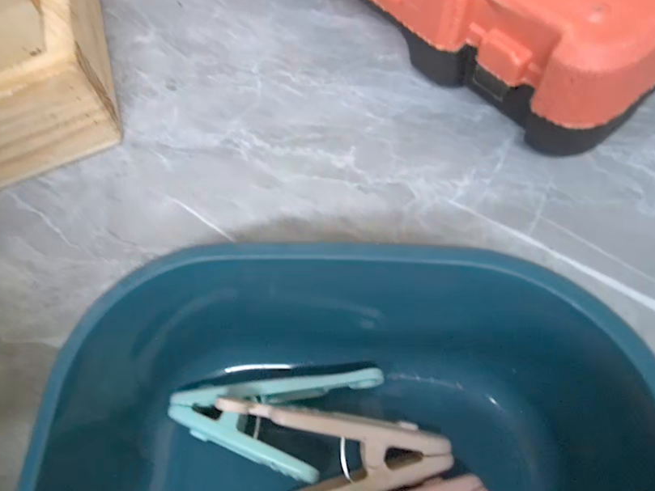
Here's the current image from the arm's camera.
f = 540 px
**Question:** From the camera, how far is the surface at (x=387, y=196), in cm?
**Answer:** Estimated at 24.8 centimetres.

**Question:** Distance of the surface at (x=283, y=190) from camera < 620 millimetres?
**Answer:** Yes

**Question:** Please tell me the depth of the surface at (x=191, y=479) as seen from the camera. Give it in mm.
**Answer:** The camera is 192 millimetres from the surface at (x=191, y=479).

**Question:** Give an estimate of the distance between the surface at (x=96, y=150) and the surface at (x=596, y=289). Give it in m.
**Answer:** 0.231 metres

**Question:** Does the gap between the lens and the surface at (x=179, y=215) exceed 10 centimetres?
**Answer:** Yes

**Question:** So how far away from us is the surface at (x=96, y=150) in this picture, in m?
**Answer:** Close to 0.270 metres.

